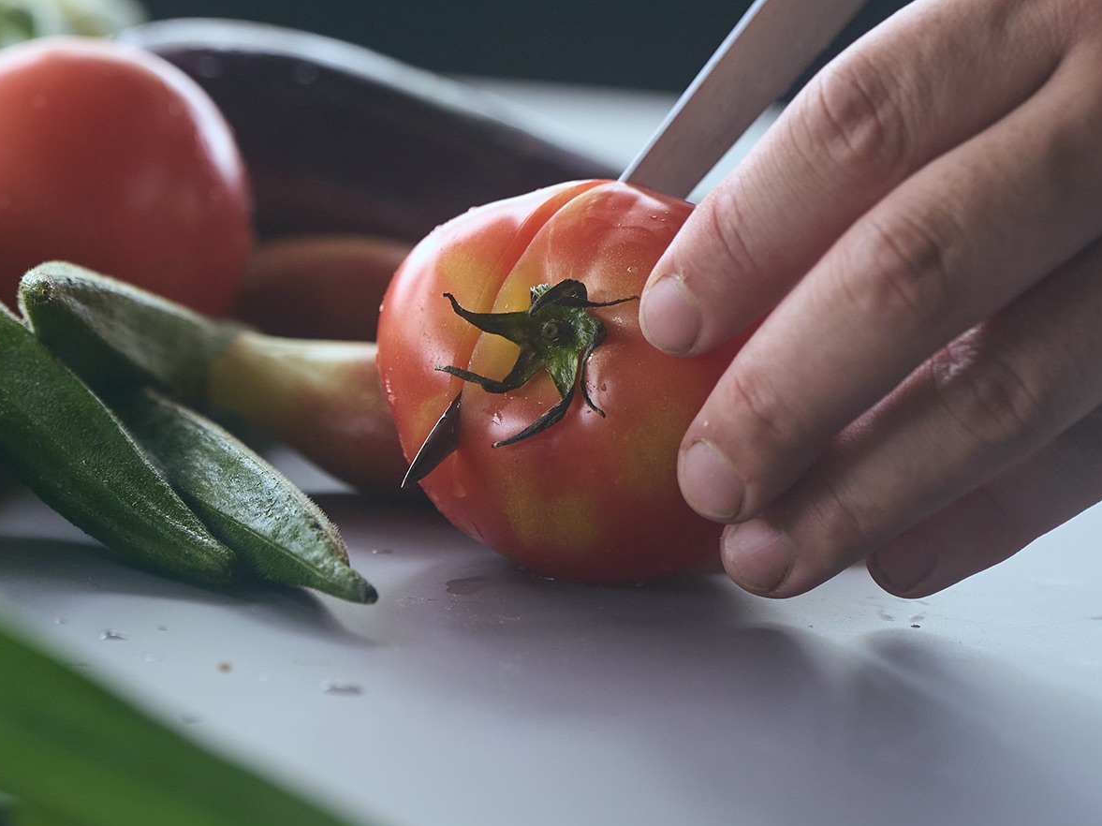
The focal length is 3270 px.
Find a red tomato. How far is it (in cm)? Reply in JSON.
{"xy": [623, 378], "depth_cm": 53.5}
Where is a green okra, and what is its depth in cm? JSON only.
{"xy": [243, 497], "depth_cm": 54.9}
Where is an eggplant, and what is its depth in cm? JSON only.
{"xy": [357, 128], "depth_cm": 76.1}
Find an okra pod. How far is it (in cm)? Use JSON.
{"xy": [222, 370], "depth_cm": 62.8}
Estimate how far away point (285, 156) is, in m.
0.763
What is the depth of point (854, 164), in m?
0.512
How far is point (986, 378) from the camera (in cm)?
51.1
